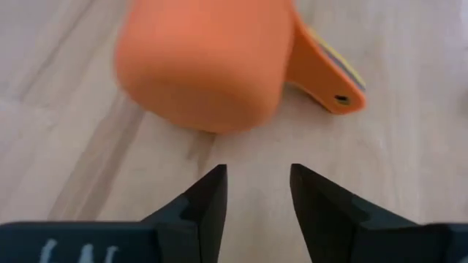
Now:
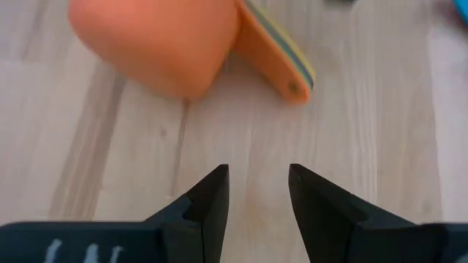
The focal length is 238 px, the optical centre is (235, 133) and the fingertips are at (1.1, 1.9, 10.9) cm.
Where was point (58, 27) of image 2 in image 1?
[70, 68]
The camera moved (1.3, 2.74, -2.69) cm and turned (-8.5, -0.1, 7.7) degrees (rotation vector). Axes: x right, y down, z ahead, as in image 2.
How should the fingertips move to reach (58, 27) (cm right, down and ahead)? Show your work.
In image 1: (70, 68)
Lens distortion: small
With the camera's turn undone = (70, 68) rotated by (8.5, 0.1, -7.7) degrees = (53, 53)
Shift in y = 53 − 27 = 26 px
Pixels from centre = 53 − 133 = -80 px
Depth = (focal length × move down − pixels from centre × move ahead) ÷ shift = (238 × 2.74 − (-80) × (-2.69)) ÷ 26 = (652.12 − 215.2) ÷ 26 = 436.92 ÷ 26 = 16.8 cm
Right of the camera ≈ -12.6 cm
Down from the camera ≈ -7.6 cm
Offset = (right, down, depth) − fingertips = (-12.6, -7.6, 16.8) − (1.1, 1.9, 10.9) = (-13.7, -9.5, 5.9) cm
Between the fingers? no
